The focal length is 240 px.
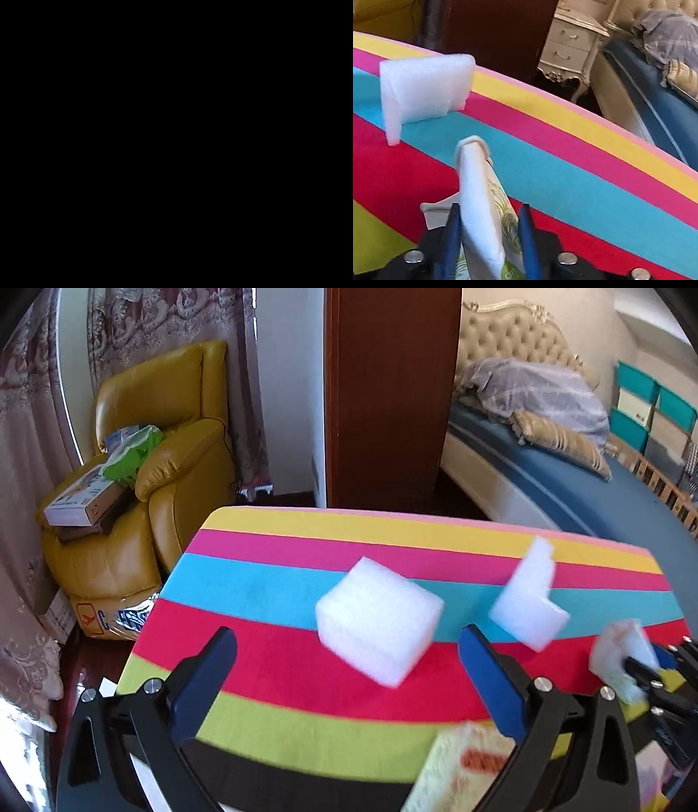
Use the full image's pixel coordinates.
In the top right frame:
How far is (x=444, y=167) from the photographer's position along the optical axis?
17.5 cm

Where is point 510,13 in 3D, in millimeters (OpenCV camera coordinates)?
(-27, -304, 530)

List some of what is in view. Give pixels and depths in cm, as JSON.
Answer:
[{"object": "white nightstand", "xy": [571, 45], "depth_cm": 136.8}]

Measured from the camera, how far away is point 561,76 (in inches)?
59.22

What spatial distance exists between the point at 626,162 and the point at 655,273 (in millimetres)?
121

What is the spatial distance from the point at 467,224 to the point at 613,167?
0.176 meters

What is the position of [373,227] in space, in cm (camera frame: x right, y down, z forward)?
(-9.3, 5.5, 12.3)

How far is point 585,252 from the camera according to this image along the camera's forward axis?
15.5 centimetres

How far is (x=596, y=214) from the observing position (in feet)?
0.603

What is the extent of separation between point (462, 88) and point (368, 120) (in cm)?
9.2

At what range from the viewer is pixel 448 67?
0.189 metres

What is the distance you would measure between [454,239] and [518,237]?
0.030 meters

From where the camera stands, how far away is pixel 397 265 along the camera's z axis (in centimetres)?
6.3

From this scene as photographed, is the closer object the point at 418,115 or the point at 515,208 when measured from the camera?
the point at 515,208

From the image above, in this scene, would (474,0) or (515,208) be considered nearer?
(515,208)

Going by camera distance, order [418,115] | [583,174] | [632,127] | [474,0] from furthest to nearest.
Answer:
1. [632,127]
2. [474,0]
3. [583,174]
4. [418,115]

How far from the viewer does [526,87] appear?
297 mm

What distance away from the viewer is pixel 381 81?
15.8 cm
